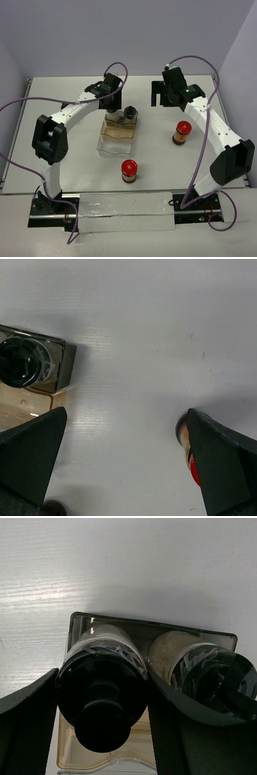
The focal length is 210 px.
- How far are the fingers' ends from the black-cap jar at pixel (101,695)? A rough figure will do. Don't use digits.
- Forty-six millimetres
